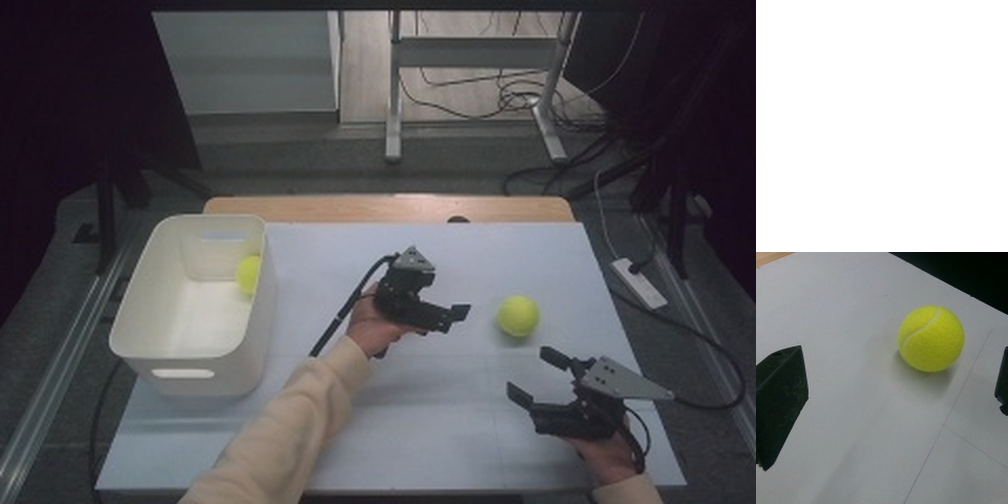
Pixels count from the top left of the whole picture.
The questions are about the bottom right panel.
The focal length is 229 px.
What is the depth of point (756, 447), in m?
0.07
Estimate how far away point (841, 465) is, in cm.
17.5
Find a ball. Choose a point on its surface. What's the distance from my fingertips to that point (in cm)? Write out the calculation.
Where the fingertips would meet: at (897, 368), depth ≈ 10.8 cm
Ball: at (933, 338), depth ≈ 20.3 cm
Ahead = object depth - fingertip depth = 20.3 - 10.8 = 9.5 cm
Right of the fingertips ≈ 3.6 cm
Down from the fingertips ≈ -3.1 cm
Distance = √(ahead² + right² + down²) = √(9.5² + 3.6² + (-3.1)²) = 10.6 cm
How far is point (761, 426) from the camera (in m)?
0.07
